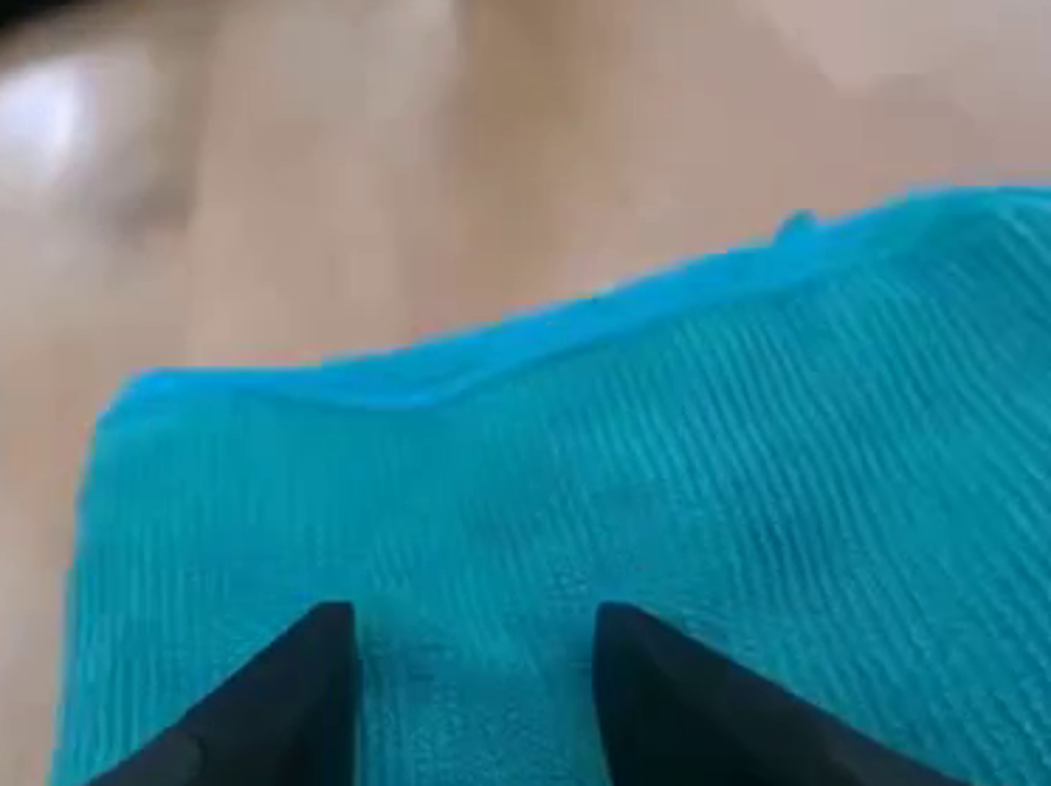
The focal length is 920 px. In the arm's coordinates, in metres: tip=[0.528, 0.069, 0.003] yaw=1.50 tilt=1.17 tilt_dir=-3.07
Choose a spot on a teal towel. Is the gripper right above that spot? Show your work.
Teal towel: pixel (748, 604)
Spot straight below the gripper: (518, 682)
Gap right in the picture ~ 0.029 m
Gap up in the picture ~ 0.005 m
Picture right, in the arm's axes = (cos(yaw), sin(yaw)) = (cos(1.50), sin(1.50)) = (0.071, 0.997)
Picture up, in the arm's axes = (-sin(yaw), cos(yaw)) = (-0.997, 0.071)
Move = gap right * picture right + gap up * picture up = 0.029 * (0.071, 0.997) + 0.005 * (-0.997, 0.071) = (-0.003, 0.029) m
New position = tip + move = (0.528, 0.069) + (-0.003, 0.029) = (0.525, 0.098) m
Length of the move = sqrt((-0.003)**2 + 0.029**2) = 0.029 m
Lined up (within 0.02 m)? 0.029 >= 0.02, so no
